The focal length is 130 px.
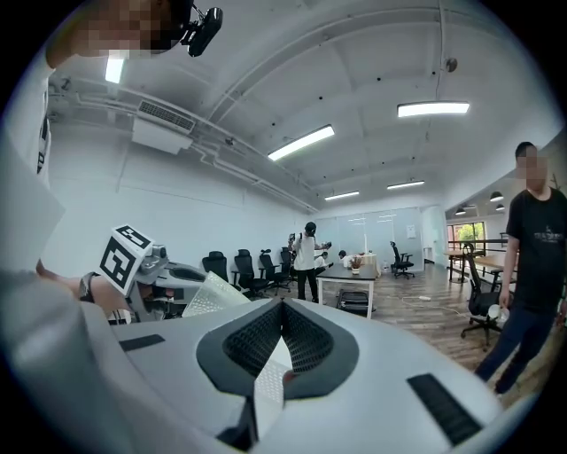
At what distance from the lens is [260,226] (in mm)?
3601

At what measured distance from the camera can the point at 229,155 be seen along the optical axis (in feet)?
9.107

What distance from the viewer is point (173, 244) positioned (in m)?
1.938

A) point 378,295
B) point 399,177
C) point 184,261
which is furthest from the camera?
point 399,177

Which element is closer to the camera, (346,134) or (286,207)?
(346,134)

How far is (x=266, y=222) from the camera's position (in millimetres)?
3799

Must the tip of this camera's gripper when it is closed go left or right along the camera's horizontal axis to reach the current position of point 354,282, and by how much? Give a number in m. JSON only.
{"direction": "right", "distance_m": 0.949}

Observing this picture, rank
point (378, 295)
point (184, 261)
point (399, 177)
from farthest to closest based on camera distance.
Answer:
point (399, 177), point (378, 295), point (184, 261)

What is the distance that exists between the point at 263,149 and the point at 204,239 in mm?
2531

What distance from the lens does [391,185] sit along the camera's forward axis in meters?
3.301

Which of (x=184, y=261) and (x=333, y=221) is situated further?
(x=333, y=221)

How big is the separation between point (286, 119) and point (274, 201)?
2.375 meters

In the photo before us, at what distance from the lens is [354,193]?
3.921 m

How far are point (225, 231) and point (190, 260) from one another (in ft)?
3.086

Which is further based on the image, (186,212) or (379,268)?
(379,268)

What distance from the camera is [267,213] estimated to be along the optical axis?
3.885 metres

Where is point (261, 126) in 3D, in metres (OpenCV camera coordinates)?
(-0.457, -2.095, 2.323)

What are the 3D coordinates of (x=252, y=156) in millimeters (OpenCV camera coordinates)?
(-779, -1809, 3057)

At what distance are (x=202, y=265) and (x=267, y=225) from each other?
6.623ft

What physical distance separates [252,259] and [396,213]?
16.766 ft

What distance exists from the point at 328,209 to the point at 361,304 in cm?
423.9

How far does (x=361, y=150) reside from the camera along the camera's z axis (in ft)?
9.909

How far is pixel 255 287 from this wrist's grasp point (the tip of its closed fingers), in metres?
2.909

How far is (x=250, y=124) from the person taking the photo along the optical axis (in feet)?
7.339

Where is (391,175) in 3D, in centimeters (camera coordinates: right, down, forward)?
(387.3, -195.4, 390.2)

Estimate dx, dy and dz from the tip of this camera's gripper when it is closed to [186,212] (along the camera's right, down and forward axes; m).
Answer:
(-1.822, -0.366, 2.070)

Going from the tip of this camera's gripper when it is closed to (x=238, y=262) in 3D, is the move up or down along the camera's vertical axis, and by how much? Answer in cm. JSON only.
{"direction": "down", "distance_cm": 65.7}
